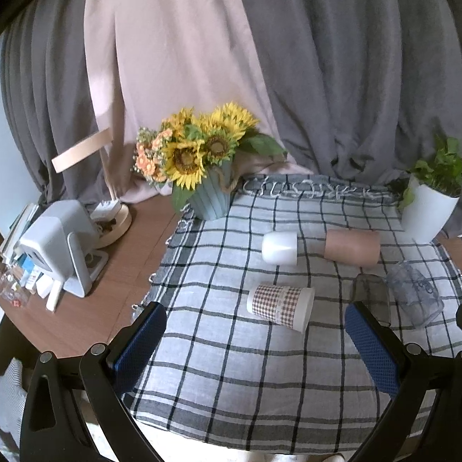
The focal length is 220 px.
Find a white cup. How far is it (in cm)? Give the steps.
Location: (278, 244)
Opposite edges: (261, 248), (296, 248)
Size in pixels = 296 - 261 = 35 px
Real size: about 6.4 cm
Distance = focal length * real size / size in pixels = 220 * 6.4 / 35 = 40.2 cm
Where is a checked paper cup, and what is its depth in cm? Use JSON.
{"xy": [284, 305], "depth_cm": 30.0}
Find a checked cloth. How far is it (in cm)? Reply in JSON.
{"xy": [229, 377], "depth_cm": 27.5}
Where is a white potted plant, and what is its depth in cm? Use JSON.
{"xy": [432, 193], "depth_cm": 34.9}
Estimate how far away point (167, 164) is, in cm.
35.6
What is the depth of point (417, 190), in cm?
38.6
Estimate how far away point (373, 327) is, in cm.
7.9
